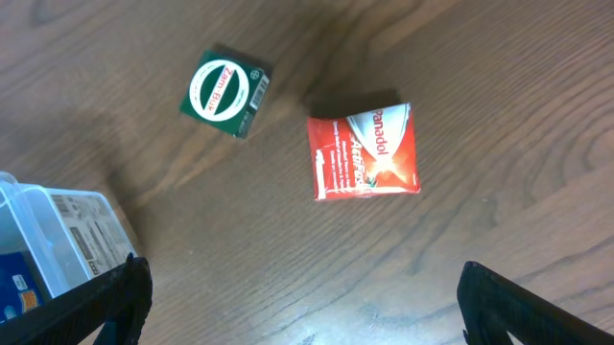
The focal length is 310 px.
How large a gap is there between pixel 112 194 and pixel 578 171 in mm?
420

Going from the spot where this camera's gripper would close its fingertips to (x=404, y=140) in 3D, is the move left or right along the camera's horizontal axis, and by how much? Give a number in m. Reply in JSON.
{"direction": "right", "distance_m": 0.077}

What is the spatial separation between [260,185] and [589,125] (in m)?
0.279

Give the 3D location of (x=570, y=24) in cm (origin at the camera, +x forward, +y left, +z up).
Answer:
(25.8, -22.3, 12.3)

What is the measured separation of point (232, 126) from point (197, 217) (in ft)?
0.313

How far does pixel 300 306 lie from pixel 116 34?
335 mm

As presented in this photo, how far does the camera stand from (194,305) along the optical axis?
29.0 centimetres

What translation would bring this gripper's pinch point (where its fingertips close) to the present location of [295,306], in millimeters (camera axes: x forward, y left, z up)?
(180, 8, -85)

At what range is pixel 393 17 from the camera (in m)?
0.283

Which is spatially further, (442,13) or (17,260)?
(17,260)

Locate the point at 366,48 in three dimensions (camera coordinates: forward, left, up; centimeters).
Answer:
(28.4, -5.7, 11.2)

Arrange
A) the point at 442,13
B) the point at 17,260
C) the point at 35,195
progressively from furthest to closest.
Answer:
the point at 17,260, the point at 442,13, the point at 35,195

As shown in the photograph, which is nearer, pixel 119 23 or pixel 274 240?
pixel 274 240

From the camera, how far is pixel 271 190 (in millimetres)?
287

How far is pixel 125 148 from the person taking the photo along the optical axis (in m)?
0.315

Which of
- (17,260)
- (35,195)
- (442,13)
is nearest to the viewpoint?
(35,195)

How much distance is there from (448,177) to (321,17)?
187 millimetres

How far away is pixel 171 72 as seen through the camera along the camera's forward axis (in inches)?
12.37

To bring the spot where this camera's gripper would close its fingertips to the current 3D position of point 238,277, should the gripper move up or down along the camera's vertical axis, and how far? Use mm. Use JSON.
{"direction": "down", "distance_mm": 63}

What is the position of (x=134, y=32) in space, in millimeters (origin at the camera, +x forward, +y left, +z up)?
(326, 179, 147)

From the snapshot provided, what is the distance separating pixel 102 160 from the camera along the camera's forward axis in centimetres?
31.8

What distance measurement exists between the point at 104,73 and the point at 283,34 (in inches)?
7.73

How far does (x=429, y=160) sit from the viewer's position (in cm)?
26.7

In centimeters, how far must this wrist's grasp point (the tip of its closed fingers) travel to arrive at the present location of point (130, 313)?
4.9

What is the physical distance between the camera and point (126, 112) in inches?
12.54

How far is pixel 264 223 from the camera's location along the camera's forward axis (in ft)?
0.936

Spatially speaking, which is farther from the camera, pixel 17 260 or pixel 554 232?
pixel 17 260
